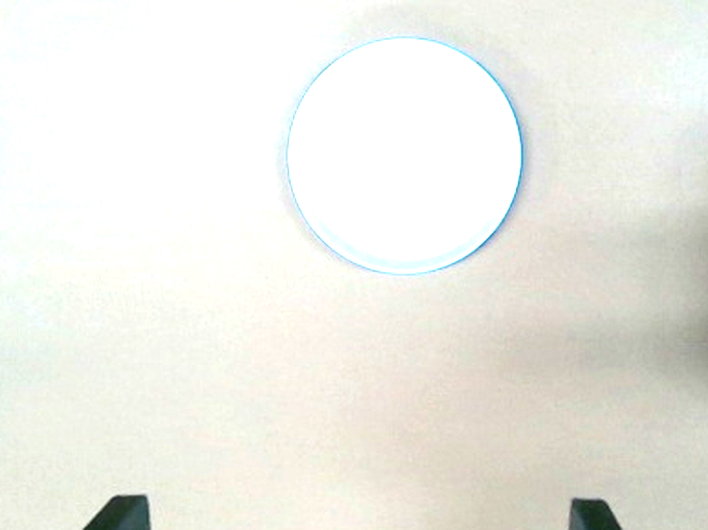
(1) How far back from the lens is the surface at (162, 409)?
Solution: Around 64.2 centimeters.
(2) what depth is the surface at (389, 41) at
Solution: The surface at (389, 41) sits about 55.6 centimeters away.
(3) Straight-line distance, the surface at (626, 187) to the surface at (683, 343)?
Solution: I get 14.2 centimeters.
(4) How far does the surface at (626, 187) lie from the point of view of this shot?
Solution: It's about 56.9 centimeters away.
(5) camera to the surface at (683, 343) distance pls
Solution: 58.3 centimeters from the camera.
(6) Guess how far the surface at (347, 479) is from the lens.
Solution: 63.3 centimeters.
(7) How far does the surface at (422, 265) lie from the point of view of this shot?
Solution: Approximately 58.3 centimeters.
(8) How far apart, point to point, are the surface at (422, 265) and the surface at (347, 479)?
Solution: About 20.7 centimeters apart.
